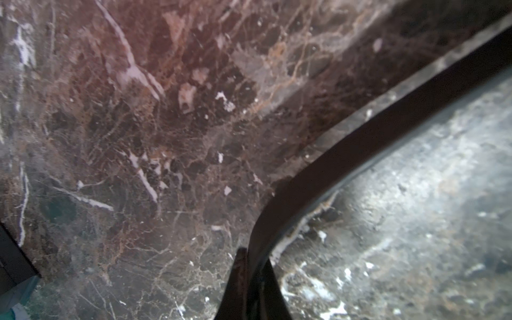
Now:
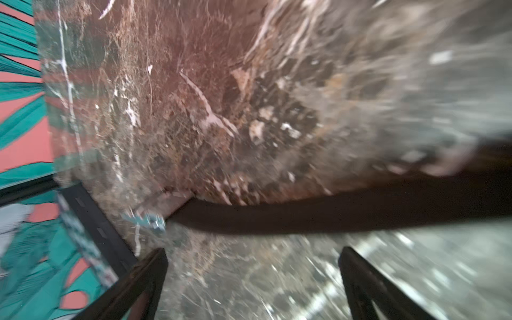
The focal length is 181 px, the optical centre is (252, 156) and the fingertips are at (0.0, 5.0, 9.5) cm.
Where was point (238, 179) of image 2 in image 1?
[159, 154]
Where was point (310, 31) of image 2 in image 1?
out of view
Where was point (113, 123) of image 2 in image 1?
out of view
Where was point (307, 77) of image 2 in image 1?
[250, 39]
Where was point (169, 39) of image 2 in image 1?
out of view
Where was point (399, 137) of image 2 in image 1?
[330, 124]
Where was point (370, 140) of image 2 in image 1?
[303, 124]
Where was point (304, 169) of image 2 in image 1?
[235, 149]
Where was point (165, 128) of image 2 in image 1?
[70, 75]
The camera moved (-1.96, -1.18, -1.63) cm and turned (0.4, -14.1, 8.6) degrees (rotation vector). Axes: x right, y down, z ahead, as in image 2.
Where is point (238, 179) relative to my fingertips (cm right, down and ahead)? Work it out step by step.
In image 1: (159, 154)
Lens distortion: small
With the camera's turn undone = (159, 154) rotated by (-0.4, 14.1, -8.6) degrees = (210, 165)
Parallax in x = 210 − 238 = -28 px
Pixels from centre = 210 − 252 = -42 px
Depth = (focal length × move right − pixels from centre × move ahead) ÷ parallax = (181 × (-1.96) − (-42) × (-1.63)) ÷ (-28) = (-354.76 − 68.46) ÷ (-28) = -423.22 ÷ (-28) = 15.1 cm
Right of the camera = (x − centre x) × depth ÷ focal length = (238 − 252) × 15.1 ÷ 181 = -1.2 cm
Down from the camera = (y − centre y) × depth ÷ focal length = (179 − 156) × 15.1 ÷ 181 = 1.9 cm
From the fingertips = (right, down, depth) − fingertips = (-1.2, 1.9, 15.1) − (0.0, 5.0, 9.5) = (-1.2, -3.1, 5.6) cm
Between the fingers? no
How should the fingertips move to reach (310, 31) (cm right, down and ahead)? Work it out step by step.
In image 1: out of view, so can't triangulate
Estimated depth ≈ 9.9 cm
Right of the camera ≈ 3.2 cm
Down from the camera ≈ -6.4 cm
From the fingertips = (right, down, depth) − fingertips = (3.2, -6.4, 9.9) − (0.0, 5.0, 9.5) = (3.2, -11.4, 0.4) cm
Between the fingers? no
